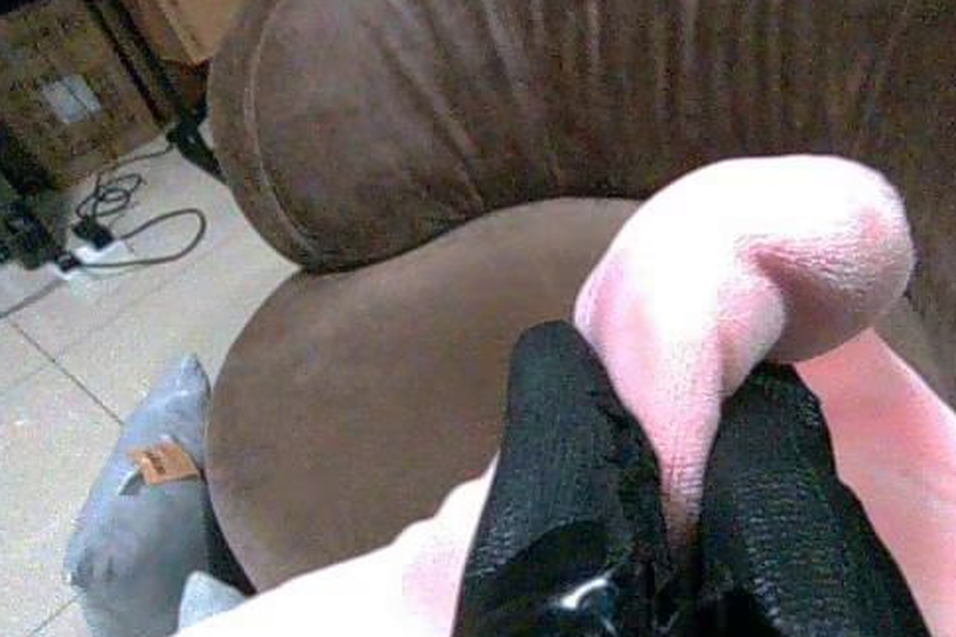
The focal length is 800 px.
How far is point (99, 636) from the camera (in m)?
0.67
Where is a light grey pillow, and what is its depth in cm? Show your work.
Location: (138, 539)
Endpoints: (99, 479), (211, 535)
Size in pixels = √((211 − 99)² + (535 − 479)²) = 125 px
Actual size ≈ 10.6 cm
Distance = focal length × actual size / size in pixels = 800 × 10.6 / 125 = 67.8 cm
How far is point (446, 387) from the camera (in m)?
0.63
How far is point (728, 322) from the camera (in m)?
0.07
